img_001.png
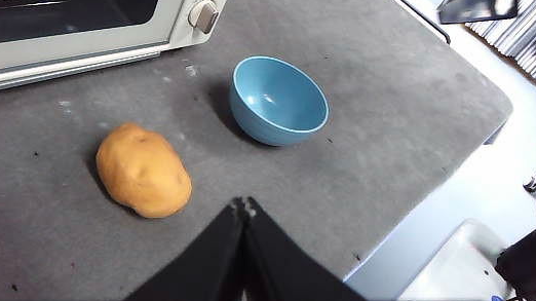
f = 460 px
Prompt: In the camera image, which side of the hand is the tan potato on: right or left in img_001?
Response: left

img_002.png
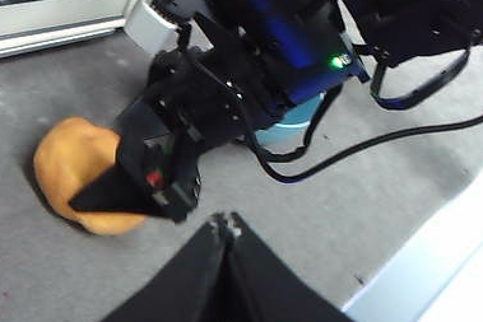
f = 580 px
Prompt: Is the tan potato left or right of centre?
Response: left

